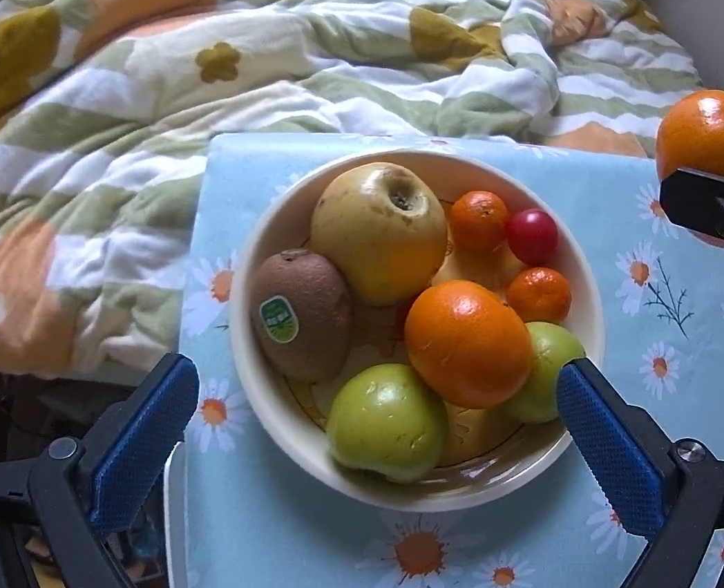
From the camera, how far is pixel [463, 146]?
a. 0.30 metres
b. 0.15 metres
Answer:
a. 0.30 metres
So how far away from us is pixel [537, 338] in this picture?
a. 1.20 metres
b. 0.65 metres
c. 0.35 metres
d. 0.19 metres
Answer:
d. 0.19 metres
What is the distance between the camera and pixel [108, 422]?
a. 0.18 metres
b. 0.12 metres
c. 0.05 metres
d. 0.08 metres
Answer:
d. 0.08 metres
